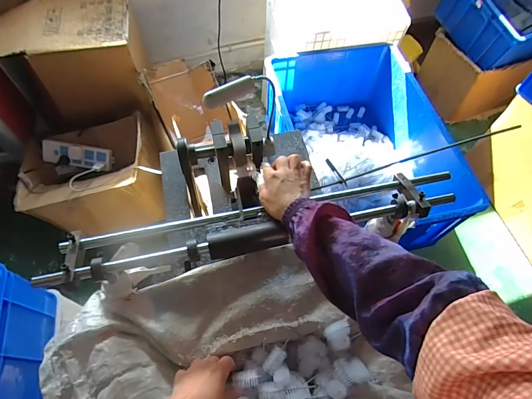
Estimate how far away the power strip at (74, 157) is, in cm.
120.5
